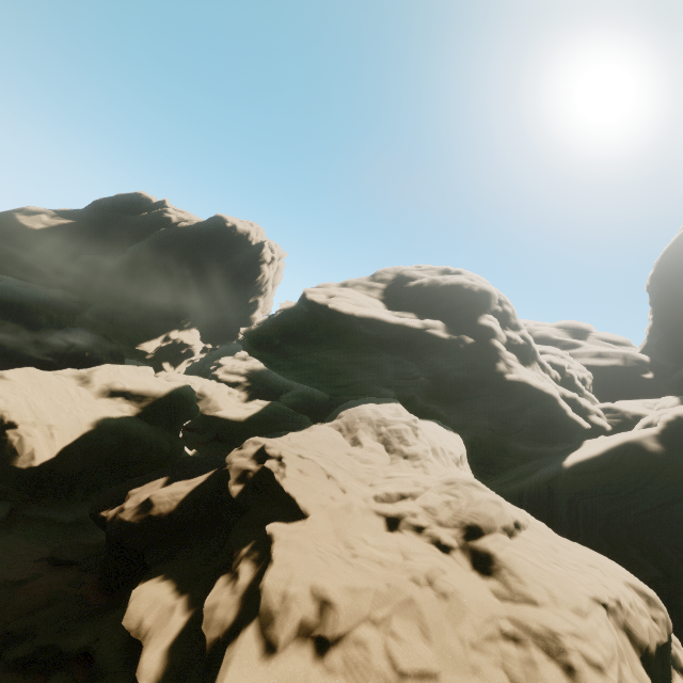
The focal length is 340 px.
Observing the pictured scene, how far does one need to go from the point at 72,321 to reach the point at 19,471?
33.7 meters

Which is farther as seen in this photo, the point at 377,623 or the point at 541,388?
the point at 541,388

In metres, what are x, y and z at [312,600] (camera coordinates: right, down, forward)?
(-0.66, 5.82, 7.68)

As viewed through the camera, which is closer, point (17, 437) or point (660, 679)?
point (660, 679)

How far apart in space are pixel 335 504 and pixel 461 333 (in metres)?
22.4

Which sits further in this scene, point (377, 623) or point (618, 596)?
point (618, 596)

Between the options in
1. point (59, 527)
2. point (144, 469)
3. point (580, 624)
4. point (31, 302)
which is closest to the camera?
point (580, 624)

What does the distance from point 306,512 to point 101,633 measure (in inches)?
257

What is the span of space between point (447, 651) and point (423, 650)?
575 millimetres

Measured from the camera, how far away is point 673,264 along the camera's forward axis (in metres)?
52.9

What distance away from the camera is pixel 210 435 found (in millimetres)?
40938

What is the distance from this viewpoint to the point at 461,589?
8734 mm

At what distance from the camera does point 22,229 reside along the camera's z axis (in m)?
50.7

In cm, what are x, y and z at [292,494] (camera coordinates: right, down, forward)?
(-154, 487, 1086)

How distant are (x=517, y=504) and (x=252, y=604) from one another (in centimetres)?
2774

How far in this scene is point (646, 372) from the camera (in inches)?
2002

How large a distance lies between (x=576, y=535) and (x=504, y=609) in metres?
21.9

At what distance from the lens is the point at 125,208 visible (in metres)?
63.8

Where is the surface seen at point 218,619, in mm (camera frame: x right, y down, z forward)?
(-2737, 6172, 7582)

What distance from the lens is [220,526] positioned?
11.4 metres

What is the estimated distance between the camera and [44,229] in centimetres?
5147

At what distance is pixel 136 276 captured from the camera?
50.2 meters

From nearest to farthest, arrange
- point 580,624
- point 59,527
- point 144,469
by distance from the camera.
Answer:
point 580,624 → point 59,527 → point 144,469
